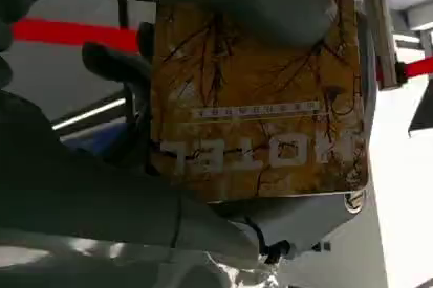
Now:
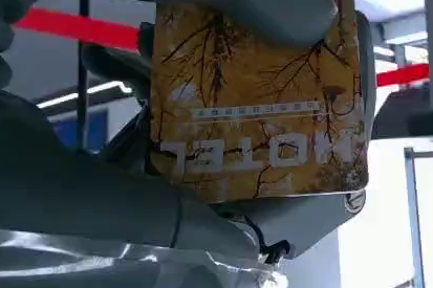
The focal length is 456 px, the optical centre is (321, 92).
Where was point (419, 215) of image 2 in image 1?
out of view
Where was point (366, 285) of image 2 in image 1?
[407, 272]
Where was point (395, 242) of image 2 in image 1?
out of view
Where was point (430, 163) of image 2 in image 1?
out of view
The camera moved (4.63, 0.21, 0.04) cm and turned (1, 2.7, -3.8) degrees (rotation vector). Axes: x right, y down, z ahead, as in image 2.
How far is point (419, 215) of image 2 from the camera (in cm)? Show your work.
Same point in image 1: out of view, so can't triangulate
Estimated depth ~ 360.3 cm
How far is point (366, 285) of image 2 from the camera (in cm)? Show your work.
Same point in image 1: (407, 272)
Lens distortion: small
Without the rotation = (407, 272) rotated by (-1, -2.7, 3.8) degrees = (373, 285)
Parallax in x = 373 - 366 = 7 px, too small to triangulate
Estimated depth ~ 305.8 cm
